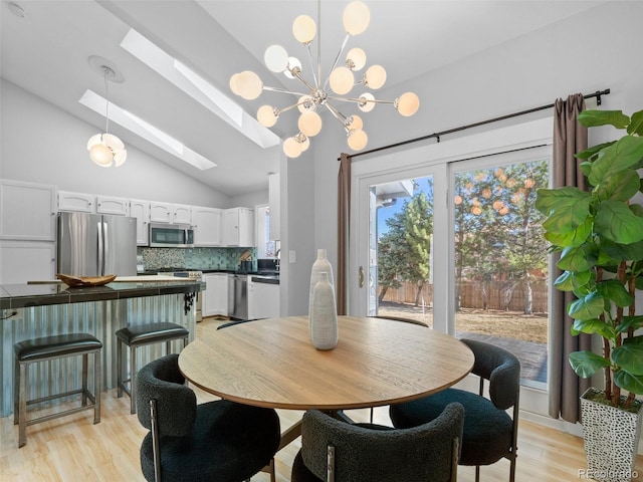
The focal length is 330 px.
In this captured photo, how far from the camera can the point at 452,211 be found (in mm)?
2928

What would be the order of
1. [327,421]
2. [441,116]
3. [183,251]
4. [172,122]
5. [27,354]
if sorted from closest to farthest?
[327,421] → [27,354] → [441,116] → [172,122] → [183,251]

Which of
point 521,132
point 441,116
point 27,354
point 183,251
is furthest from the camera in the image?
point 183,251

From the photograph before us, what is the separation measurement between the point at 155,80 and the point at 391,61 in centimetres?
272

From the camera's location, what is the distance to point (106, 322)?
280cm

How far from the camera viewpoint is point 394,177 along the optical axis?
329cm

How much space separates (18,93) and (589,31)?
664 cm

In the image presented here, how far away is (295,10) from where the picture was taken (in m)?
2.57

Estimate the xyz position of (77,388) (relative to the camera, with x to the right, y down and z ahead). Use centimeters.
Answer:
(-199, 120, 266)

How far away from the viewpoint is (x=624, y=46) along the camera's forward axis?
210 cm

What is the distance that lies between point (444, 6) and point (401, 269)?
2.19m

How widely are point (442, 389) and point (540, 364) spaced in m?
1.98

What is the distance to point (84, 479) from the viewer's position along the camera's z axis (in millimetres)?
1764

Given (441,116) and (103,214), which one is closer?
(441,116)

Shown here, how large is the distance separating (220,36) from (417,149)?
2.10 metres

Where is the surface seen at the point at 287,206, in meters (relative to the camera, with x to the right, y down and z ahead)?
(-0.38, -0.39, 3.66)

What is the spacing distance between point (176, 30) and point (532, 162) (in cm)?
309

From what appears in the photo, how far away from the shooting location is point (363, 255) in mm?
3523

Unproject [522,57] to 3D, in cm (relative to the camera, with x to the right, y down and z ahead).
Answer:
(153, -139, 247)

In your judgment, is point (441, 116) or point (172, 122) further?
point (172, 122)

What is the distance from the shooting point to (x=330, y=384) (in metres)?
1.10

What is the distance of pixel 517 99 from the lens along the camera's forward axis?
249 cm

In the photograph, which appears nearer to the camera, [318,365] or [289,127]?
[318,365]
